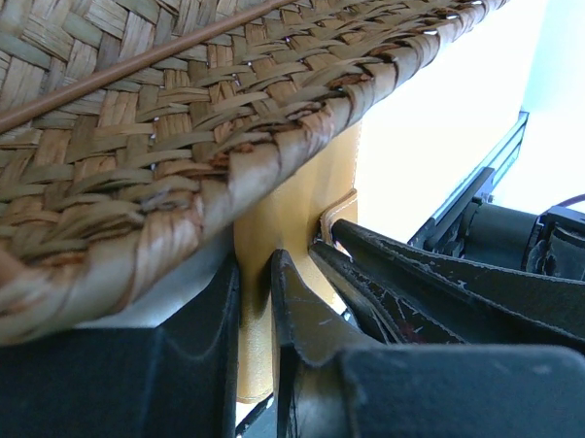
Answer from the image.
The tan-orange card holder at pixel (x=293, y=215) lies roughly 2.0 centimeters from the fingertips.
